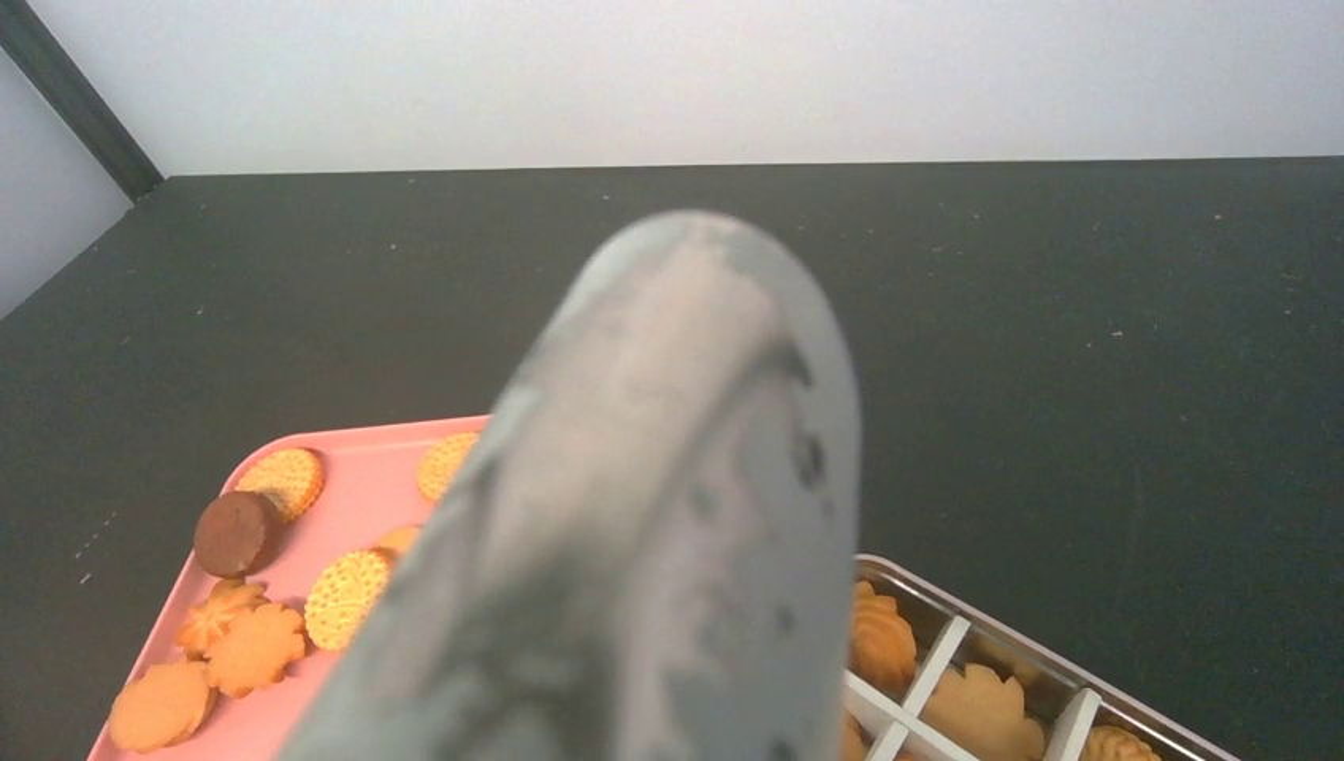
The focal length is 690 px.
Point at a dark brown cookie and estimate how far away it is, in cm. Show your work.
Pixel: (240, 523)
Endpoints: (195, 534), (281, 534)
Size in pixels = 281 - 195 = 86 px
True size ≈ 4.5 cm
Depth = focal length × true size / size in pixels = 690 × 4.5 / 86 = 36.1 cm
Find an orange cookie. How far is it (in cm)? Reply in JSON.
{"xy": [282, 476], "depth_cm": 38.2}
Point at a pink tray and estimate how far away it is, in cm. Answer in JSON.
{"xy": [371, 500], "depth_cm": 37.5}
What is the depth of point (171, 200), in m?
0.659
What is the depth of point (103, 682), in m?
0.329
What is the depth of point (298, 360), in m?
0.468
